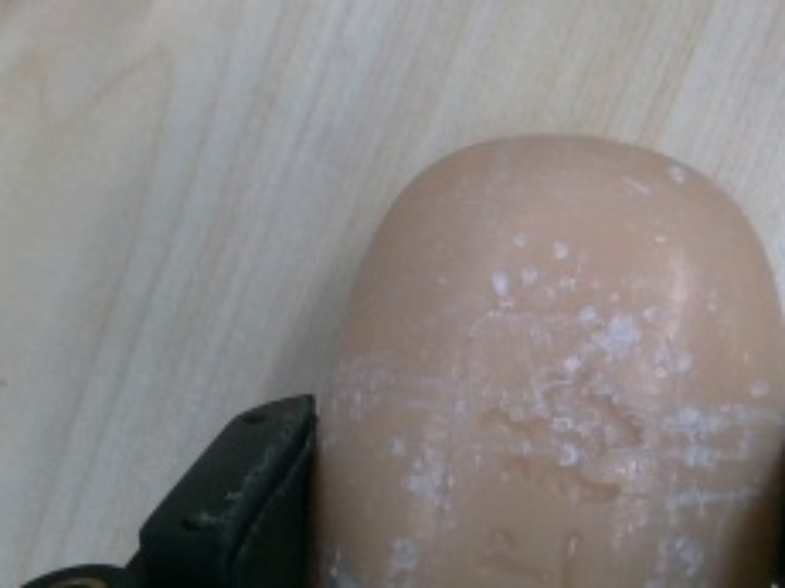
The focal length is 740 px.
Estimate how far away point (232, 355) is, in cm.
12.8
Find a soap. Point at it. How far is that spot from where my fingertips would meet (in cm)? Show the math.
Where the fingertips would meet: at (535, 450), depth ~ 11.4 cm
Soap: at (555, 409), depth ~ 7.4 cm
Ahead = object depth - fingertip depth = 7.4 - 11.4 = -4.0 cm
Right of the fingertips ~ -0.1 cm
Down from the fingertips ~ -0.7 cm
Straight-line distance = sqrt(ahead**2 + right**2 + down**2) = sqrt((-4.0)**2 + (-0.1)**2 + (-0.7)**2) = 4.1 cm
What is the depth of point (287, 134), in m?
0.130
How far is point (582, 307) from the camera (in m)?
0.075
